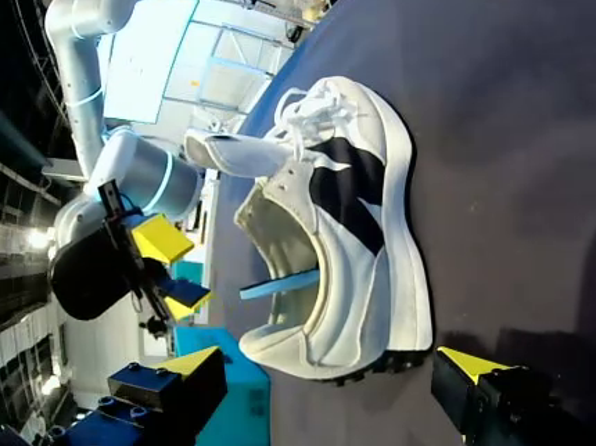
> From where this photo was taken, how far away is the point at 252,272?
The z-distance from the camera to the point at 252,272 is 562 mm.
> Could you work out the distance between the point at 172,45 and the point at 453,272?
The estimated distance from the point at 453,272 to the point at 172,45 is 2307 mm.
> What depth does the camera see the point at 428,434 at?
The point at 428,434 sits 156 mm from the camera.
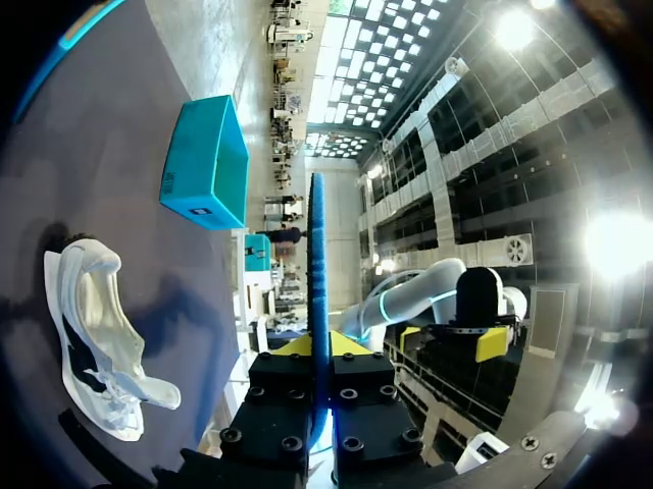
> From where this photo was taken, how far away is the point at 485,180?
The z-distance from the camera to the point at 485,180 is 3670 mm.
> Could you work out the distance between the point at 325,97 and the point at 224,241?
The estimated distance from the point at 224,241 to the point at 325,97 is 7258 mm.
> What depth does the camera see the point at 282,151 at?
The point at 282,151 sits 7336 mm from the camera.
